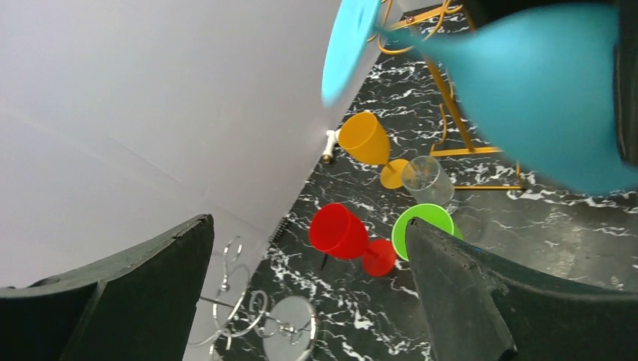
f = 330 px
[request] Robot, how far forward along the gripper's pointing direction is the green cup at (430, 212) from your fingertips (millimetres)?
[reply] Depth-wise, along the approach, the green cup at (430, 212) lies in front of the fingers by 172 mm.
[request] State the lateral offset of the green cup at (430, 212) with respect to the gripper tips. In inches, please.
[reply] Taken left-right from the claw, the green cup at (430, 212) is located 6.4 in to the right.
